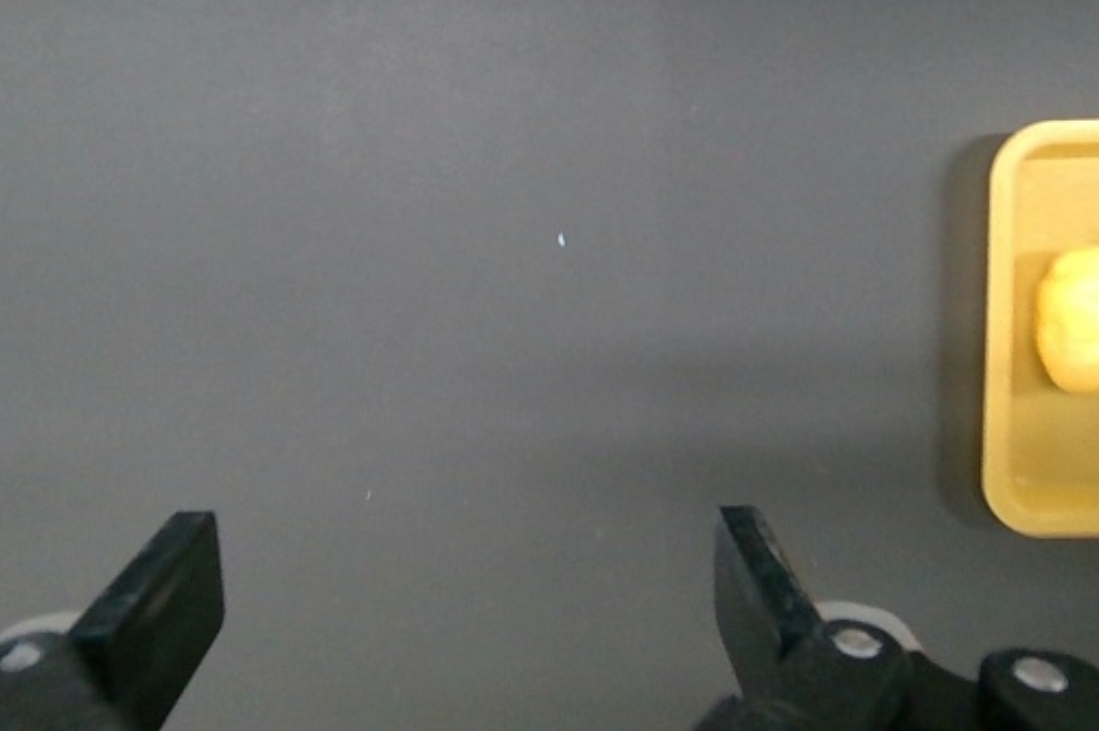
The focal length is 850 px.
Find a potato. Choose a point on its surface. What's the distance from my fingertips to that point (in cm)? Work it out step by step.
Where the fingertips would meet: at (470, 564), depth ~ 16.4 cm
Potato: at (1095, 320), depth ~ 50.6 cm
Ahead = object depth - fingertip depth = 50.6 - 16.4 = 34.2 cm
Right of the fingertips ~ 35.4 cm
Down from the fingertips ~ -1.6 cm
Total distance = sqrt(ahead**2 + right**2 + down**2) = sqrt(34.2**2 + 35.4**2 + (-1.6)**2) = 49.2 cm
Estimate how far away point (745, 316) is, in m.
0.55
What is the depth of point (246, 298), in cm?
56.7
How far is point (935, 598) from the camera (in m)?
0.56
